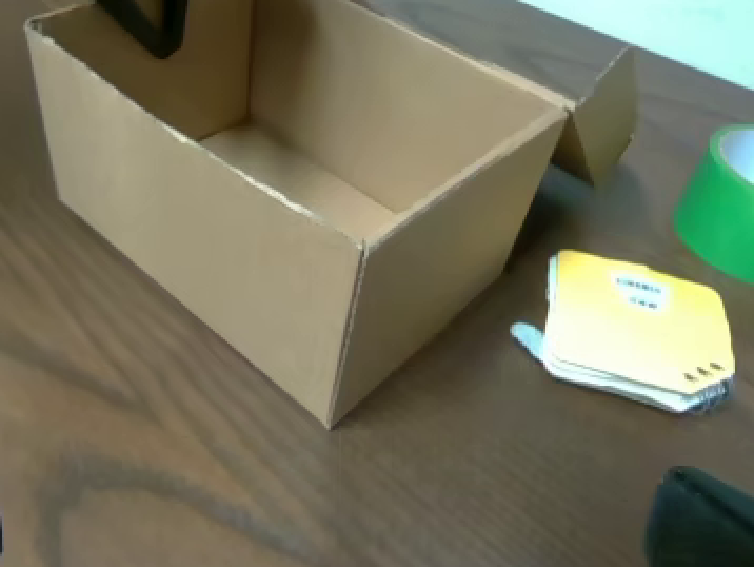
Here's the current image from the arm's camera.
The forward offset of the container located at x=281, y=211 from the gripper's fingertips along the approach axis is 0.146 meters.
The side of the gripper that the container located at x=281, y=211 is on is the left.
